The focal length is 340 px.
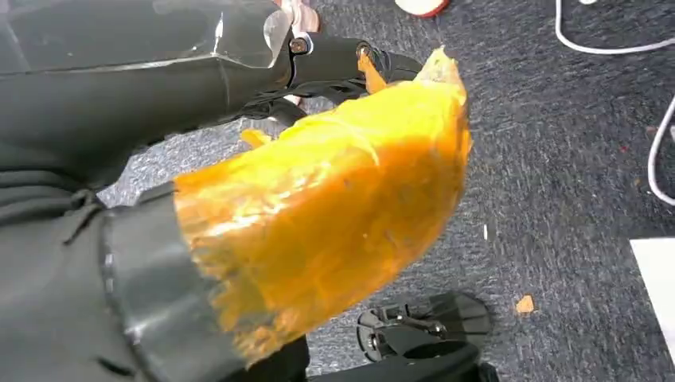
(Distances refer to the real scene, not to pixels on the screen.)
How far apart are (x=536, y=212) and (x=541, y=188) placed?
0.040 meters

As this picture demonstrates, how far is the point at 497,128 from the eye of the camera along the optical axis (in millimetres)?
582

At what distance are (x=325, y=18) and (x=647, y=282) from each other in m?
0.759

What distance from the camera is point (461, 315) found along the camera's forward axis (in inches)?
22.12

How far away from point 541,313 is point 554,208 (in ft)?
0.532

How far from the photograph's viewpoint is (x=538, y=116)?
555 mm

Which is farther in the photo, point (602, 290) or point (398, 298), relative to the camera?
point (398, 298)

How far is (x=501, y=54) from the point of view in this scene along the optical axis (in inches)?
23.36

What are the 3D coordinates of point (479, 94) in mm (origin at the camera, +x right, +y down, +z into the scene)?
(241, -175, 602)

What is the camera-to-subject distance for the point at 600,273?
19.38 inches

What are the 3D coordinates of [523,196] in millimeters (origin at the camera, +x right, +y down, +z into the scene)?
(292, 7, 550)

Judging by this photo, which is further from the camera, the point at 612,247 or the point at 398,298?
the point at 398,298

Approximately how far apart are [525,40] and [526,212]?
0.968ft

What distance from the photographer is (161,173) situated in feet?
3.218

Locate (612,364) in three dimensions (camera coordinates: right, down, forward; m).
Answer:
(0.380, 0.243, 0.476)

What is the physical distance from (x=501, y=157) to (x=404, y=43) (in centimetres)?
30.0

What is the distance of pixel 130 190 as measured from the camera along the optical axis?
1.032m

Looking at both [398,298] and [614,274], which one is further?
[398,298]

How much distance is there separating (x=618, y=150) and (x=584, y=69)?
13.8 centimetres

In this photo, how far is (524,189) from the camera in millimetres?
551

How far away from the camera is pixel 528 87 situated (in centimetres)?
56.7
